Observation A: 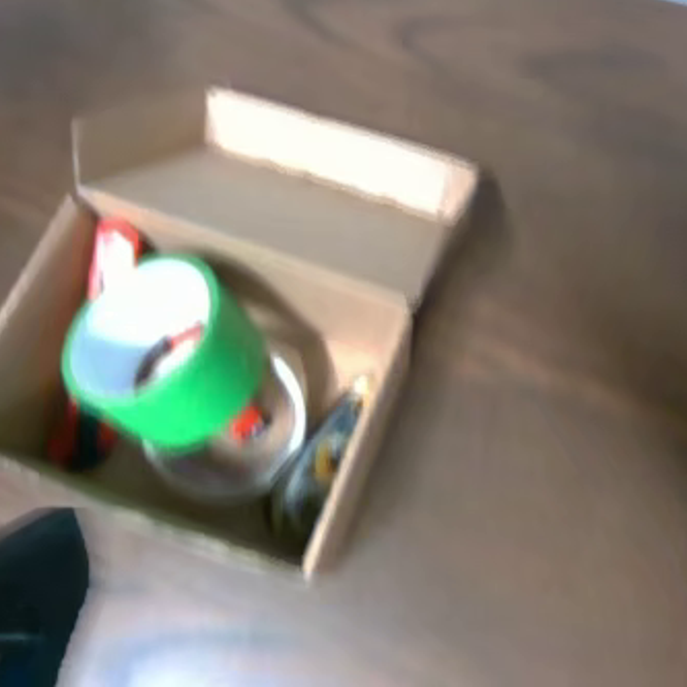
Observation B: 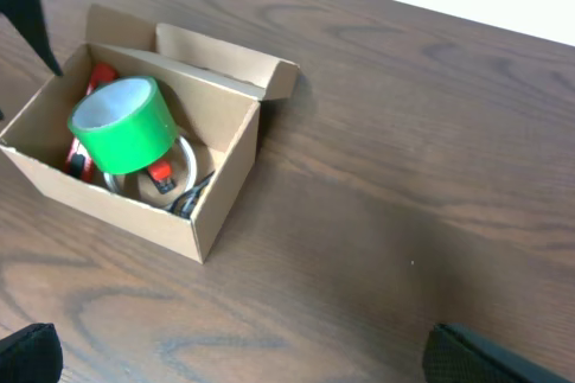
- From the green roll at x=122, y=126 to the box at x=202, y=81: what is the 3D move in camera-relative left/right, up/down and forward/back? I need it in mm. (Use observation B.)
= right 63, up 50, forward 37
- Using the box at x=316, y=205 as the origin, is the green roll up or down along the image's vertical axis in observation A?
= down
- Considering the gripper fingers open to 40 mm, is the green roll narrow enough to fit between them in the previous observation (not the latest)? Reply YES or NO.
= NO
